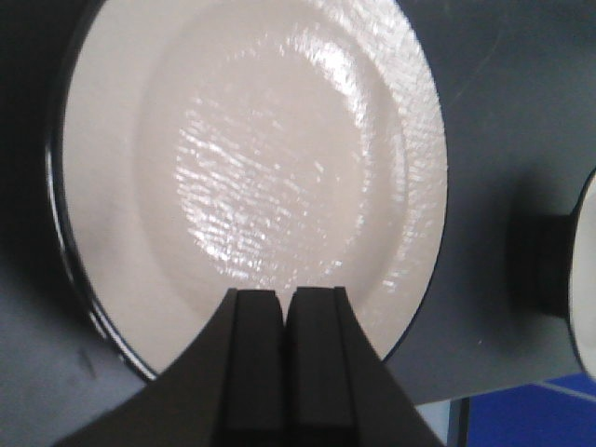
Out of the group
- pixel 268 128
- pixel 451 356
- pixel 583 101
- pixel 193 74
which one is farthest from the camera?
pixel 583 101

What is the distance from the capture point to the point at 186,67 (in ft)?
0.636

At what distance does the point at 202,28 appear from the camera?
7.76 inches

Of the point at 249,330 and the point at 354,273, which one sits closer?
the point at 249,330

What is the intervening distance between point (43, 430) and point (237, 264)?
103 mm

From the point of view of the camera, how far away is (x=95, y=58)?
0.500 ft

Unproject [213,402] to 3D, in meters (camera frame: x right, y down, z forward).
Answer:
(-0.011, 0.030, 0.069)

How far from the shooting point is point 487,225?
41.8cm

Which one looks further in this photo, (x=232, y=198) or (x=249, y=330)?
(x=232, y=198)

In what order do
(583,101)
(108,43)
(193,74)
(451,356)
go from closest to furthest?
1. (108,43)
2. (193,74)
3. (451,356)
4. (583,101)

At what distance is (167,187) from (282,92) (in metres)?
0.082

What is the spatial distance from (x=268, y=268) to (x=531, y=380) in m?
0.384

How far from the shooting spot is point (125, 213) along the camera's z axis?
172mm

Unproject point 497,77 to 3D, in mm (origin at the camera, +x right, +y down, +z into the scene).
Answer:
(200, -119, 437)

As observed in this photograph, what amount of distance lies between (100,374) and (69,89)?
0.420 ft

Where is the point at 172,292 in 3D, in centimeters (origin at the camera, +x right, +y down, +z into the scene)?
(-4.6, 3.7, 18.7)

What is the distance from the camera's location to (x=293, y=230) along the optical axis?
0.763ft

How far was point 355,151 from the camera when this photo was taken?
0.865ft

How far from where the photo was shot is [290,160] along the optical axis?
234mm

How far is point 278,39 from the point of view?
0.226 meters

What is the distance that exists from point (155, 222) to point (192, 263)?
0.025 m

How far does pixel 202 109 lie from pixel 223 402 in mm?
153

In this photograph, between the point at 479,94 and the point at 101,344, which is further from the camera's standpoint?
the point at 479,94
